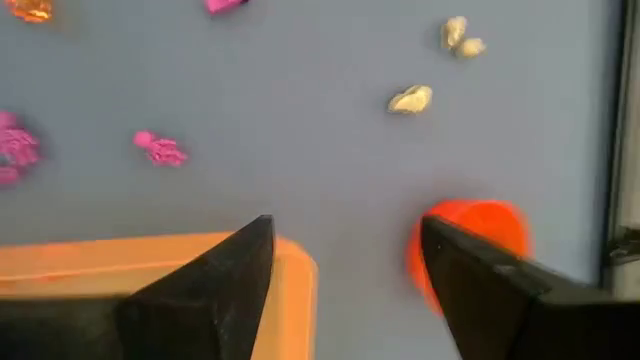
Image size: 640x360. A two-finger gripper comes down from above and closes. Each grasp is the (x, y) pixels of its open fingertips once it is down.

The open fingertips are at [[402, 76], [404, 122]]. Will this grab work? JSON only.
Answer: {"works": true}

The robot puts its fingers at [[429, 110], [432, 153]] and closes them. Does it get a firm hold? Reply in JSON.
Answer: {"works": false, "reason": "misses"}

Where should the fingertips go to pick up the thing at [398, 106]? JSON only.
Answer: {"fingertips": [[387, 76], [427, 124]]}

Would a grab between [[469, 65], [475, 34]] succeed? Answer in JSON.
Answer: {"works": true}

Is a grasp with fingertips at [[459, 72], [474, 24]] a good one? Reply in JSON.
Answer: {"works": true}

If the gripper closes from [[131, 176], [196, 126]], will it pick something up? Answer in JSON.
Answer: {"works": true}

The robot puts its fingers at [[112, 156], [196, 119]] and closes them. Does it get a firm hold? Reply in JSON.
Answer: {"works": true}

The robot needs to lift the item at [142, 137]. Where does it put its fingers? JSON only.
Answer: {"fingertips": [[136, 164], [186, 131]]}

